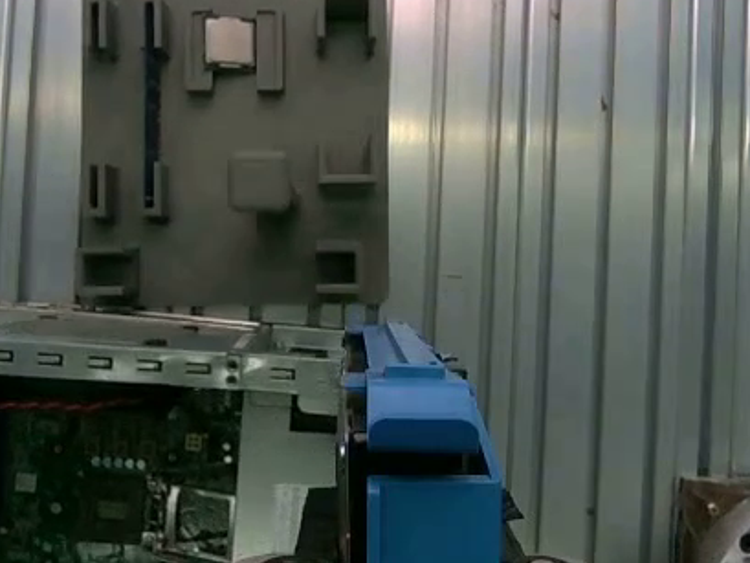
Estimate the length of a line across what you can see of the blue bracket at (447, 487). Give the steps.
Actual size ≈ 2.1 cm
Edges: (367, 489), (501, 487)
Apparent size = √((501 - 367)² + (489 - 487)²) = 134 px
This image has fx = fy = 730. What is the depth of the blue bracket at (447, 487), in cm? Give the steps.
Distance = focal length × actual size / apparent size = 730 × 2.1 / 134 = 11.4 cm
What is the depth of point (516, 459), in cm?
50.7
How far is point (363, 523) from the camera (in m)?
0.116
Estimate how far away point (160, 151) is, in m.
0.493
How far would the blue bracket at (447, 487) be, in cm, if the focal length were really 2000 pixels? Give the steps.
Distance = focal length × actual size / apparent size = 2000 × 2.1 / 134 = 31.3 cm
